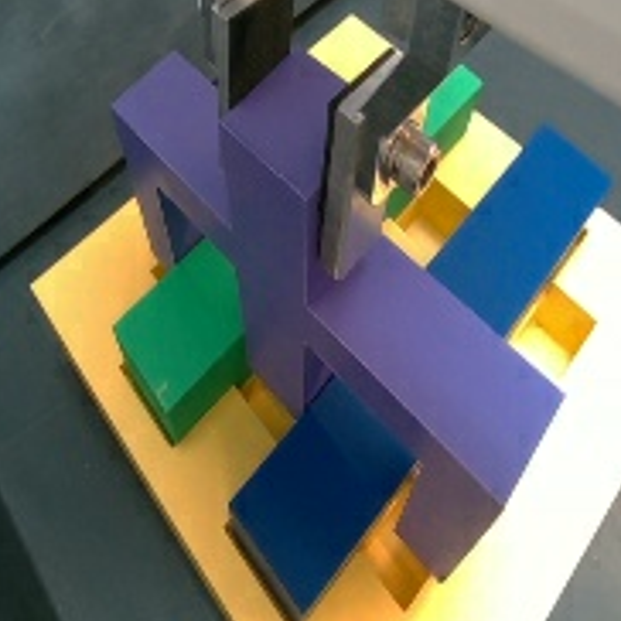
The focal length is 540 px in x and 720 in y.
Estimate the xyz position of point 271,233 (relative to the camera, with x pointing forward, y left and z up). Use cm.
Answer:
(14.4, 1.1, 1.6)

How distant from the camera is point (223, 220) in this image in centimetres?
16.5

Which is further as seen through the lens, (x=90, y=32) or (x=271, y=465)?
(x=90, y=32)

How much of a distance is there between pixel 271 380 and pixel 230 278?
3.8 cm

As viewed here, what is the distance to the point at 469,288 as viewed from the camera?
22.3cm

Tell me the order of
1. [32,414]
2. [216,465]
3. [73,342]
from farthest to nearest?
[32,414], [73,342], [216,465]

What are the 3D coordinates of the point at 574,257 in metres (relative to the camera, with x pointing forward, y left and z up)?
(0.266, -0.126, 0.019)

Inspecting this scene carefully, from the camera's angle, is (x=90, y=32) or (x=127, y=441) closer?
(x=127, y=441)

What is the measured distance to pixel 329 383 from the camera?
20.2 cm

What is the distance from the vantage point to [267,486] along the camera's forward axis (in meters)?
0.184

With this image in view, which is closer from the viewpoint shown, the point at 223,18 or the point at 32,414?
the point at 223,18

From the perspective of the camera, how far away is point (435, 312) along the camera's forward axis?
0.152 m

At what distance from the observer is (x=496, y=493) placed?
13.3 centimetres

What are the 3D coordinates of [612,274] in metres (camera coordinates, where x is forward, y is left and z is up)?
(0.263, -0.141, 0.013)

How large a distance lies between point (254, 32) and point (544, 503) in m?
0.173

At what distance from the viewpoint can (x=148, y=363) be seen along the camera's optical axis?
20.4cm

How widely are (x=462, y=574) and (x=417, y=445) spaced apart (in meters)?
0.078

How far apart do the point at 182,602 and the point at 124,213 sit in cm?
14.6

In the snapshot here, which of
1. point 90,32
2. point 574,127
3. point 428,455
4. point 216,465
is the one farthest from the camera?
point 574,127

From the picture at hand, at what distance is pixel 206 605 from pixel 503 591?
127 millimetres

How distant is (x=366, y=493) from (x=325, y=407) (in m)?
0.027

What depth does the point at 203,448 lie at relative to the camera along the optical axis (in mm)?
220

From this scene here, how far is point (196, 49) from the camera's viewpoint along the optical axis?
369mm
